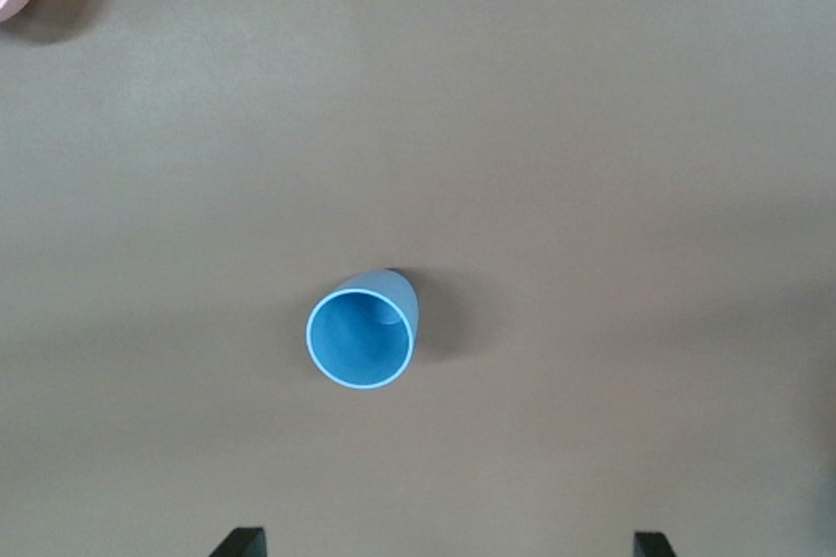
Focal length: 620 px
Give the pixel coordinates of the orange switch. orange switch not visible
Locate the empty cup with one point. x=361, y=333
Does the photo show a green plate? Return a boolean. false
